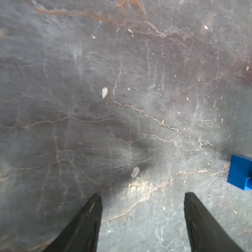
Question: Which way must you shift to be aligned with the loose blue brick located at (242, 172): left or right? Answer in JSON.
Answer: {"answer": "right"}

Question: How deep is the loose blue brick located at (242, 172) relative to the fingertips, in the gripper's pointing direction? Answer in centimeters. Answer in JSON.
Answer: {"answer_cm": 5.4}

